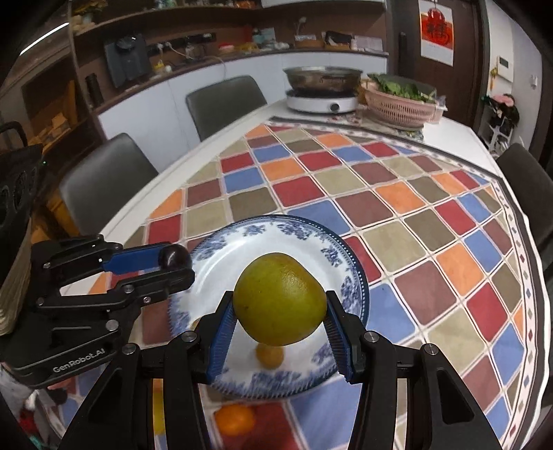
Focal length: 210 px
3D distance between point (240, 188) and point (238, 183) - 15 millimetres
farther target (point (238, 183), point (316, 117)) - point (316, 117)
depth of point (405, 359) - 65 millimetres
z offset point (191, 99) from point (240, 188) - 251 millimetres
